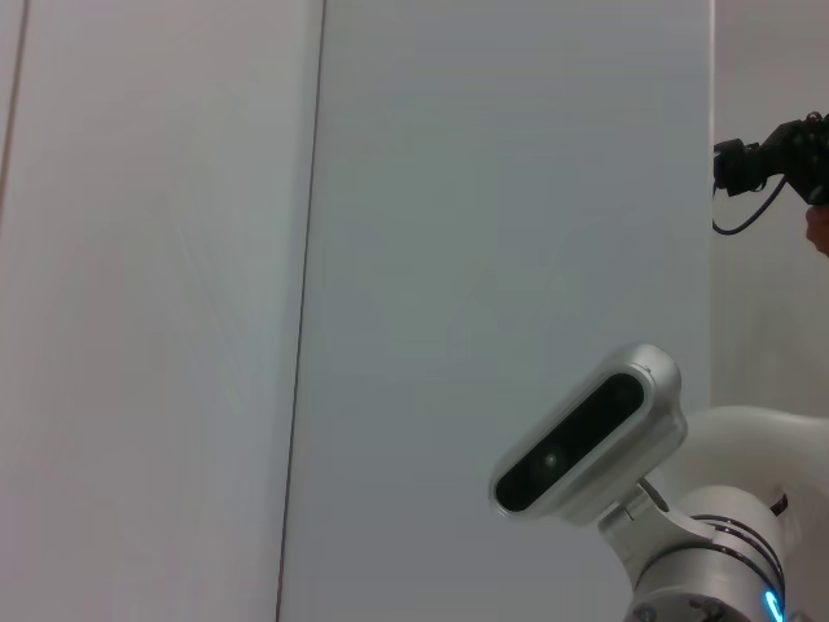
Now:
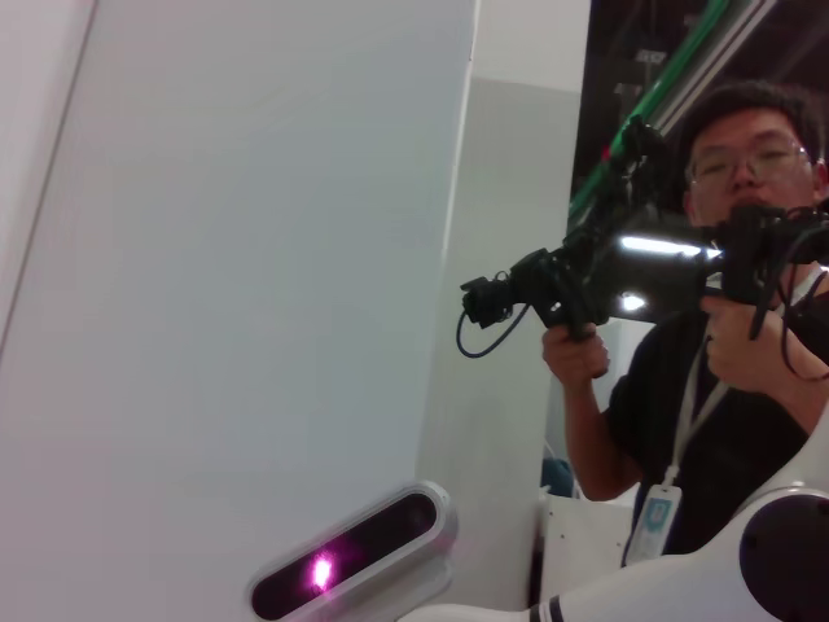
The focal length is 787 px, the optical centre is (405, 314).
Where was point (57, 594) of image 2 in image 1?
[386, 511]
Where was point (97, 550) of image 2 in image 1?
[414, 470]
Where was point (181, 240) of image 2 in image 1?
[444, 176]
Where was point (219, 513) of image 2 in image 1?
[518, 430]
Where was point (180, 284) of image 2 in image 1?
[449, 218]
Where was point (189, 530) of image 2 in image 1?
[493, 448]
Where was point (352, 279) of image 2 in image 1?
[619, 183]
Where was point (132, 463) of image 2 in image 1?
[432, 390]
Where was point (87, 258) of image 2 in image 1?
[363, 209]
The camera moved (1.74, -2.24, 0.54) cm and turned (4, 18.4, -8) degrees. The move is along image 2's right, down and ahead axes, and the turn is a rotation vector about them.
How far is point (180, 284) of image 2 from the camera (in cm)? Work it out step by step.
Same point in image 1: (449, 218)
Lens distortion: small
Corrected for the turn = (449, 218) rotated by (-4, -18.4, 8) degrees = (202, 261)
Disparity in y = 261 - 284 = -23 px
Pixels from centre = 261 - 314 = -53 px
Depth = (focal length · move down - pixels from centre · move ahead) / disparity = (787 · (-2.24) - (-53) · 0.54) / (-23) = (-1762.88 - (-28.62)) / (-23) = -1734.26 / (-23) = 75.4 cm
